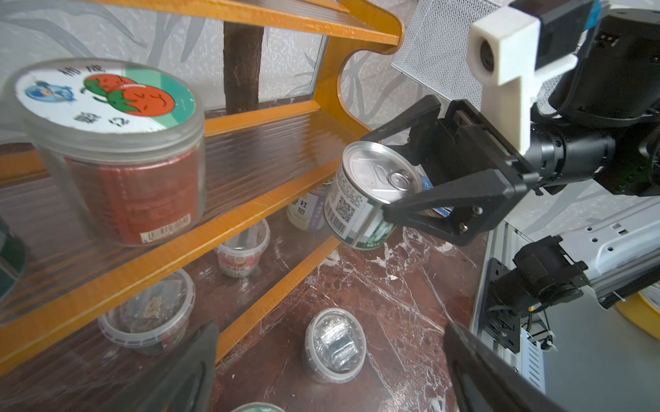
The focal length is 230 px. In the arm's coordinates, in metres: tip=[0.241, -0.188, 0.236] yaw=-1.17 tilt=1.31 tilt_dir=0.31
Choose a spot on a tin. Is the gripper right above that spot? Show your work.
Tin: pixel (360, 200)
Spot straight below the gripper: below the image
Gap right in the image ≈ 0.030 m
Gap up in the image ≈ 0.098 m
Image right, in the arm's axes = (cos(yaw), sin(yaw)) = (cos(-1.17), sin(-1.17)) = (0.390, -0.921)
Image up, in the arm's axes = (-sin(yaw), cos(yaw)) = (0.921, 0.390)
Move = gap right × image right + gap up × image up = 0.030 × (0.390, -0.921) + 0.098 × (0.921, 0.390) = (0.102, 0.011) m
Target = tip + move = (0.241, -0.188) + (0.102, 0.011) = (0.343, -0.177) m
Length of the move = √(0.102² + 0.011²) = 0.103 m
Lined up (within 0.02 m)? 0.103 ≥ 0.02, so no
